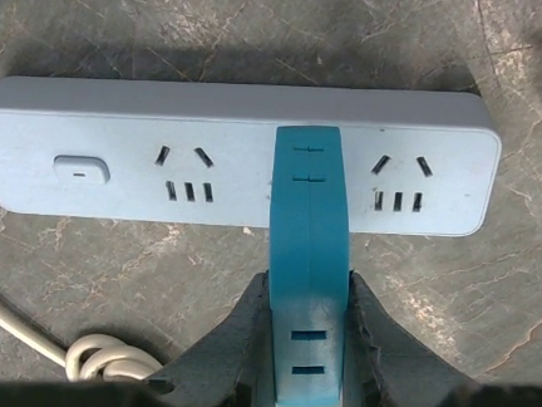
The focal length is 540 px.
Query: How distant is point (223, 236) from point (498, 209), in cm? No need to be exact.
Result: 11
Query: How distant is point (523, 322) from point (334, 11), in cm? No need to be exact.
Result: 17
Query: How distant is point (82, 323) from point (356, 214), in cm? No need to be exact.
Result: 18
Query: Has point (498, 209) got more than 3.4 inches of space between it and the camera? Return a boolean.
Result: True
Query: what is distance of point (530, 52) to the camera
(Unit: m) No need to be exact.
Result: 0.17
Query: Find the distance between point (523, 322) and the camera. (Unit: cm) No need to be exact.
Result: 24
